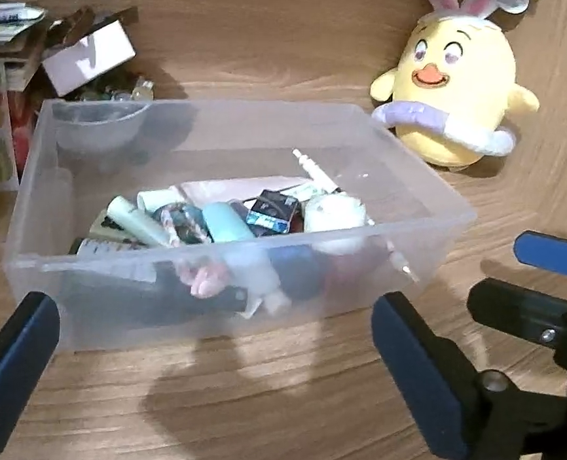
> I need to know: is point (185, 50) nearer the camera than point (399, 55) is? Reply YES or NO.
YES
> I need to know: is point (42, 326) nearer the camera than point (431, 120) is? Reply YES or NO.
YES
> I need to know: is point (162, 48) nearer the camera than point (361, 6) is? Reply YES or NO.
YES
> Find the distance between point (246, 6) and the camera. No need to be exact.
0.37 m
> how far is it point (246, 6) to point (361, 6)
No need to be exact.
0.14 m
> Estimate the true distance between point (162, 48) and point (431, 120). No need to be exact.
0.28 m
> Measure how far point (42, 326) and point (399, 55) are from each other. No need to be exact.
0.51 m
